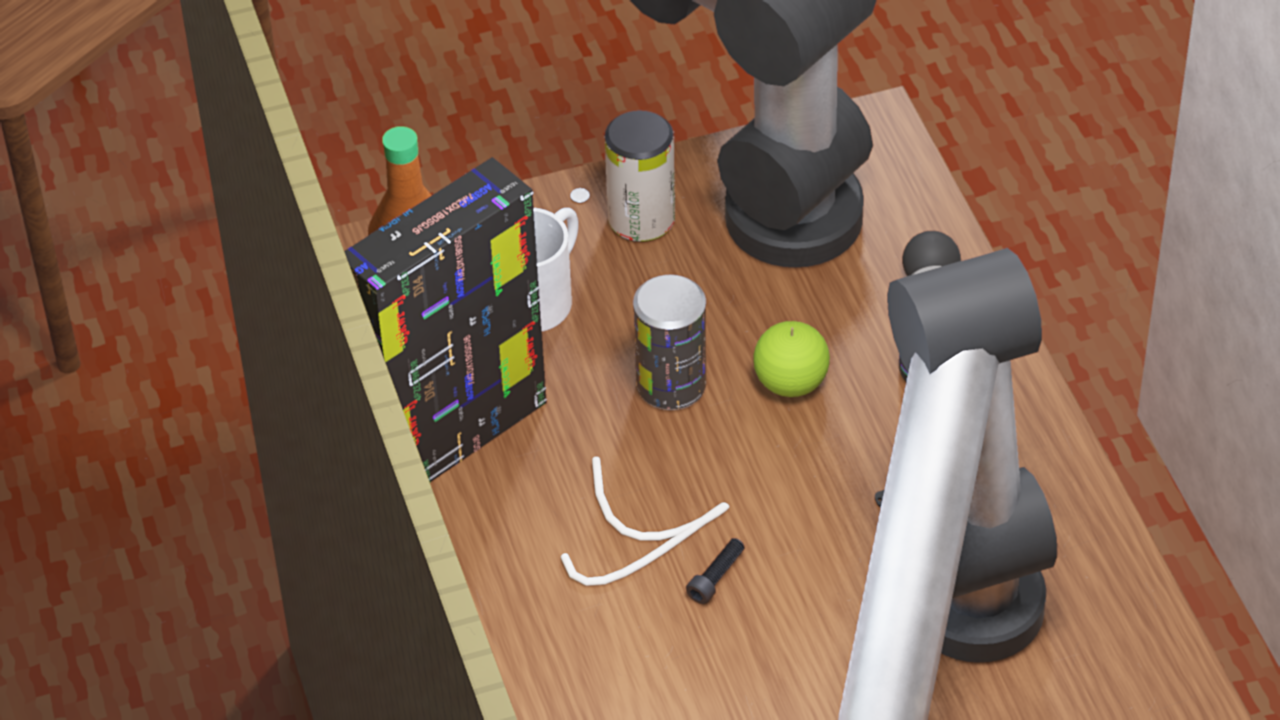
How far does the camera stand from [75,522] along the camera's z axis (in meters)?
3.869

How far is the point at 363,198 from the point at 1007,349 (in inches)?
64.72

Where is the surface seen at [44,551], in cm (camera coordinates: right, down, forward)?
(-69.1, 22.2, 384.2)

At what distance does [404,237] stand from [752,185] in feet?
1.459

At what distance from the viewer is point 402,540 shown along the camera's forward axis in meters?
2.353

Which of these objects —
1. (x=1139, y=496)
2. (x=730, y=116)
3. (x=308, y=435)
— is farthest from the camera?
(x=730, y=116)

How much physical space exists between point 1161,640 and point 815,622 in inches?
11.97

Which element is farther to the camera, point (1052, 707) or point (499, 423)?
point (499, 423)

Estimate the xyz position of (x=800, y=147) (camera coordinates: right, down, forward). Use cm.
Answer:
(15.2, -20.1, 312.6)

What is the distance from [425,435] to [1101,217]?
141.9cm

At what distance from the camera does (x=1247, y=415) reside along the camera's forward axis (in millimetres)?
3595

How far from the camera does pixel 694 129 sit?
4277 mm

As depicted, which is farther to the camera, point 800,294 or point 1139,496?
point 1139,496

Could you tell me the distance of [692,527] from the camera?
2995 mm

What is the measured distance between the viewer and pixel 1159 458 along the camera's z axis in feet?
12.785

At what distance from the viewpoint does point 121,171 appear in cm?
425.0

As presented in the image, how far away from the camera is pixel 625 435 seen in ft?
10.097
